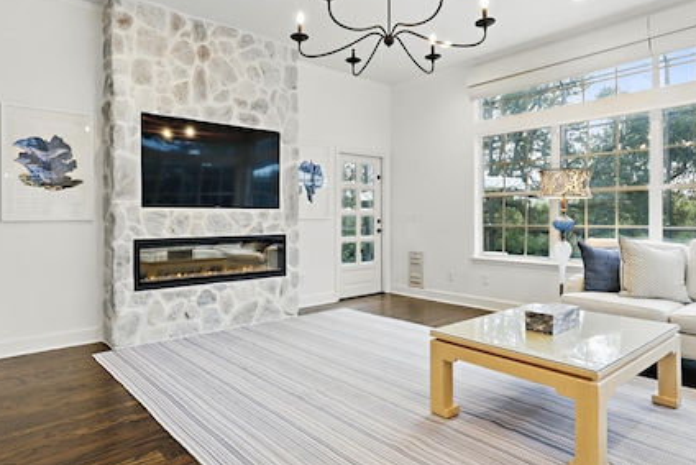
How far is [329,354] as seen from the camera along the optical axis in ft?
12.2

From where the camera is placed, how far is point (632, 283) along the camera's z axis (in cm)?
370

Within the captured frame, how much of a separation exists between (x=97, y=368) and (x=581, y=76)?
200 inches

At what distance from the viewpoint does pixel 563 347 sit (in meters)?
2.35

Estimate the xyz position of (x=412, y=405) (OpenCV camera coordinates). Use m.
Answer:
(0.37, 0.99, 2.76)

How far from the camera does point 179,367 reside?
3.41 metres

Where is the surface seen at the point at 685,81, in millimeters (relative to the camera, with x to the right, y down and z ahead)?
(2952, -1335, 4123)

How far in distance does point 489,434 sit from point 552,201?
3349 millimetres

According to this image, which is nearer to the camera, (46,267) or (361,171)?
(46,267)

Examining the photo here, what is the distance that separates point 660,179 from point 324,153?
352 cm

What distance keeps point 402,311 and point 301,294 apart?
123 cm

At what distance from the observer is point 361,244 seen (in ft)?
21.0

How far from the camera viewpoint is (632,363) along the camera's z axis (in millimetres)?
2284

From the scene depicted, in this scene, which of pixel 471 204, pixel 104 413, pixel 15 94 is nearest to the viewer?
pixel 104 413

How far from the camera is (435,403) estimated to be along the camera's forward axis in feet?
8.55

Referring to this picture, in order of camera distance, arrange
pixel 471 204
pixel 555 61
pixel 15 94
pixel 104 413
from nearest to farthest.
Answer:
pixel 104 413 < pixel 15 94 < pixel 555 61 < pixel 471 204

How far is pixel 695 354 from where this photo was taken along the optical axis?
3.19 m

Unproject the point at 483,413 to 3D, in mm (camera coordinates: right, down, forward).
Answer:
(742, 990, 2656)

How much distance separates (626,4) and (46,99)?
509 cm

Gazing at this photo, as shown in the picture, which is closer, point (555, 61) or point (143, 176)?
point (143, 176)

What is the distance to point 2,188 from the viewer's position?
357 cm

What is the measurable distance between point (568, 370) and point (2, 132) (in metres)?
4.21

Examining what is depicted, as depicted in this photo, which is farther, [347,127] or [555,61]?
[347,127]
